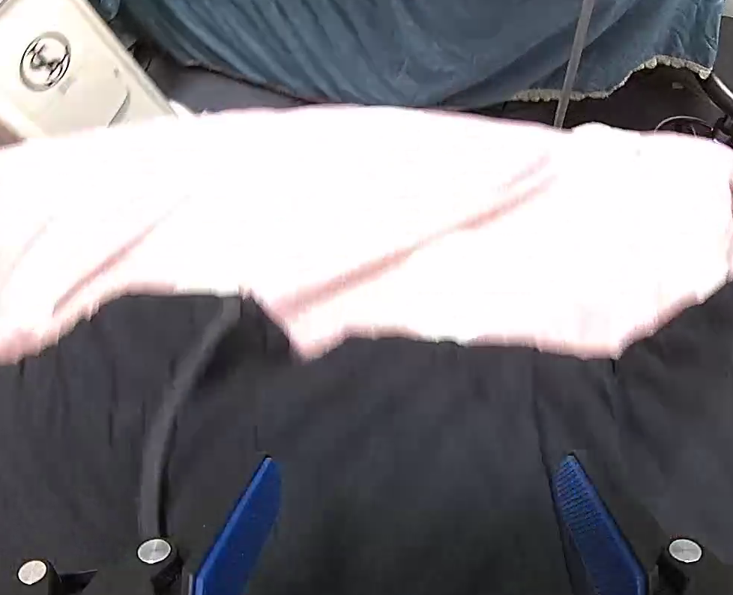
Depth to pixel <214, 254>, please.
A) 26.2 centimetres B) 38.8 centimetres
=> B
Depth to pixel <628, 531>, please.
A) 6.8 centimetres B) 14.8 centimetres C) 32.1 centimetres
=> A
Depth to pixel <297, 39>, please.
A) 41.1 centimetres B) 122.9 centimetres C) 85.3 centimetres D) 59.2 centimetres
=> C
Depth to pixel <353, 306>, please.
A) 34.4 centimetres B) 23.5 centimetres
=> A
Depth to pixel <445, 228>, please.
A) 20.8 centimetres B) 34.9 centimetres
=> B
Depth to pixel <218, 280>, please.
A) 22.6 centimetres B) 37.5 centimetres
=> B
